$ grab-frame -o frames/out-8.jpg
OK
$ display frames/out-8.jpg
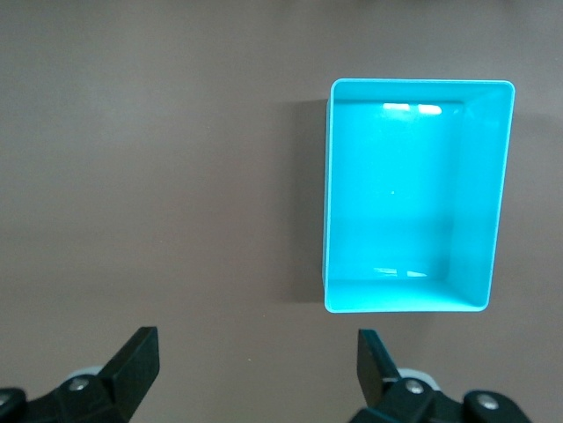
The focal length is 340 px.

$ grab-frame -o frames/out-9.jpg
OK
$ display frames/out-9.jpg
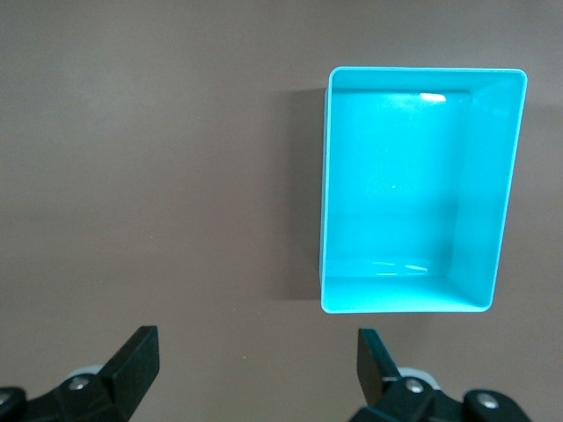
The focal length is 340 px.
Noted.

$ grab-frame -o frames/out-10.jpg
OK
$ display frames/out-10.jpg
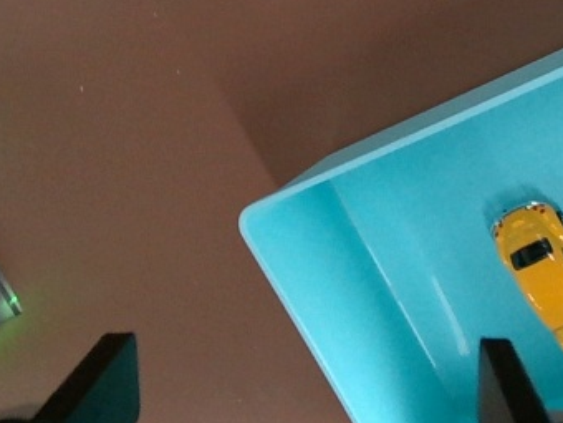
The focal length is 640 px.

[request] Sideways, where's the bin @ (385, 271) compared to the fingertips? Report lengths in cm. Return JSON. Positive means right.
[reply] {"right_cm": 3.5}
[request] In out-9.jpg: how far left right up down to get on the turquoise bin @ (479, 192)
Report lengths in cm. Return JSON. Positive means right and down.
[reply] {"right_cm": 29.8, "down_cm": -5.0}
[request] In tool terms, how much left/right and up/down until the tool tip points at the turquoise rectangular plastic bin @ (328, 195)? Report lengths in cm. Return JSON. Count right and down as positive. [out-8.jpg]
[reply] {"right_cm": 7.4, "down_cm": -4.9}
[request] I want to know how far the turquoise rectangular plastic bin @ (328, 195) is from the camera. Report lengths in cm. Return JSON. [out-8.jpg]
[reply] {"value_cm": 46.0}
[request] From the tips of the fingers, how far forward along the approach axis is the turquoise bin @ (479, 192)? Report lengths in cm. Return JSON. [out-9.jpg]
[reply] {"value_cm": 33.1}
